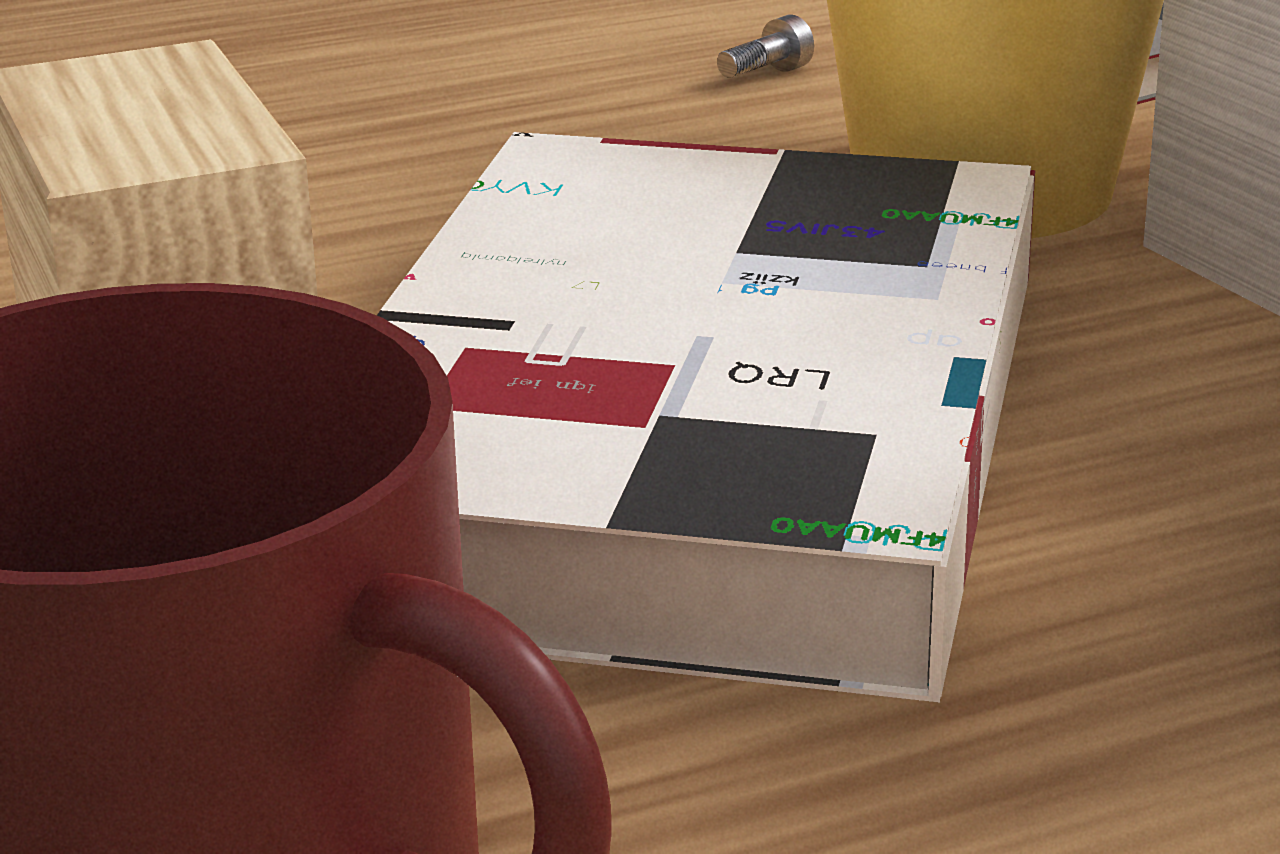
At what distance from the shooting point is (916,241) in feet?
1.728

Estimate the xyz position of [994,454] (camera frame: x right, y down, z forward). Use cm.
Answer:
(7.2, 0.6, 50.0)

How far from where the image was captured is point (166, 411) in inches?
15.38

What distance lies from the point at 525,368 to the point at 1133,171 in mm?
224

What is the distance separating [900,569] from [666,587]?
0.134 feet

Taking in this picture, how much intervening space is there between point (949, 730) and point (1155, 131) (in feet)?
0.702

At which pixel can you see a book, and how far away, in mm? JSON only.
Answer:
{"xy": [726, 400], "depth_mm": 462}

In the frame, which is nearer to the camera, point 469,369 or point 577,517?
point 577,517

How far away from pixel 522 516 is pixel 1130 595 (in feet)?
0.374

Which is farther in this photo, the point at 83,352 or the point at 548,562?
the point at 548,562

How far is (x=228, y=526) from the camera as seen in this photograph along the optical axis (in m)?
0.400

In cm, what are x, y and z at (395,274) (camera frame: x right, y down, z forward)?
(-5.8, -3.6, 58.5)

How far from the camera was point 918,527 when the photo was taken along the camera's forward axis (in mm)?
419

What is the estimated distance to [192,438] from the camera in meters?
0.393

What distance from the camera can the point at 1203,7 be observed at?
553mm

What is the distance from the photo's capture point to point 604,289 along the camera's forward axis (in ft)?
1.665

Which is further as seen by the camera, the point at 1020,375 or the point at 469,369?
the point at 1020,375

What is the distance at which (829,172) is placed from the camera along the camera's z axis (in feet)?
1.845
